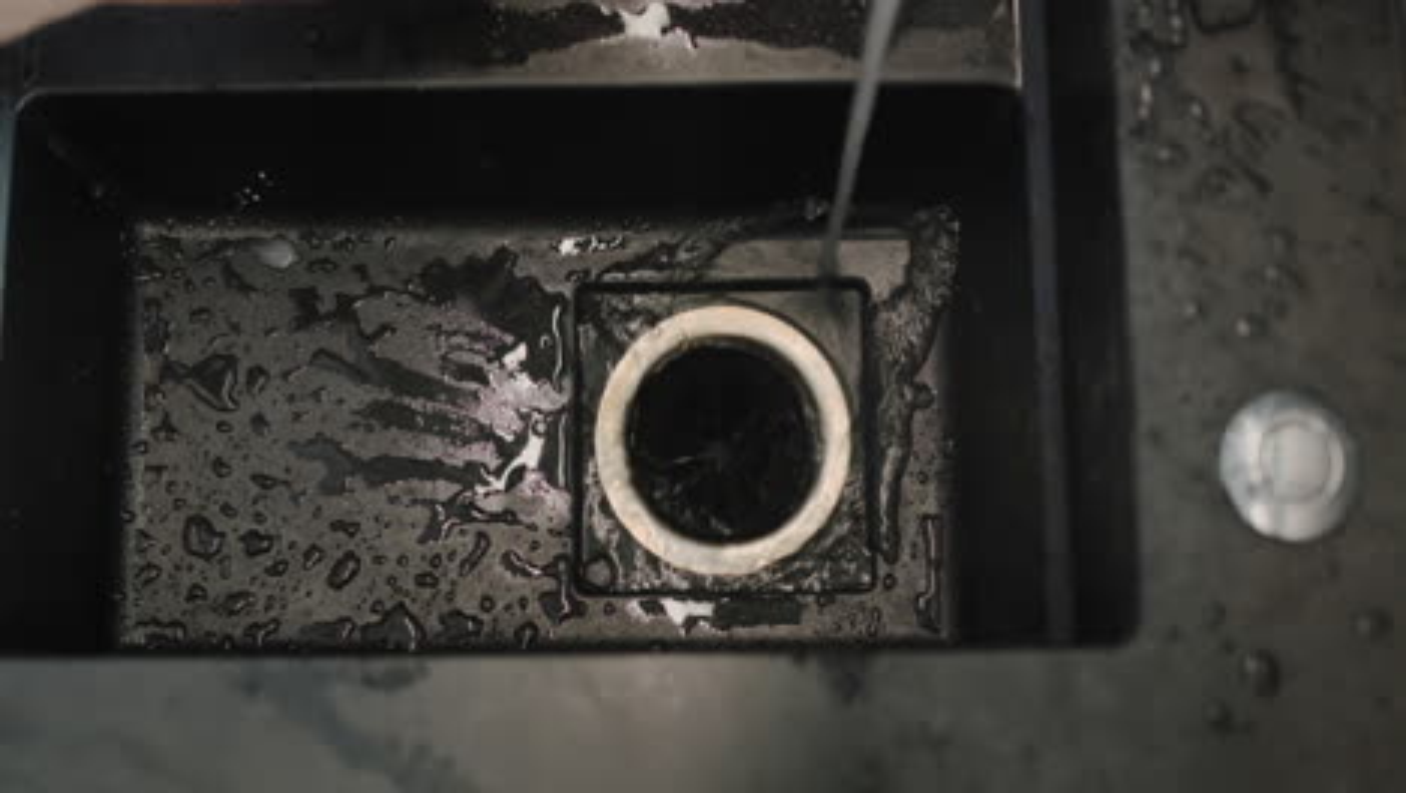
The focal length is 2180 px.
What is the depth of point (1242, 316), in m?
0.763
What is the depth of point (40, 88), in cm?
82.7
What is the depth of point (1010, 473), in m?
0.851
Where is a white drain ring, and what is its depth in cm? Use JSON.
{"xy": [824, 422], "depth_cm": 91.8}
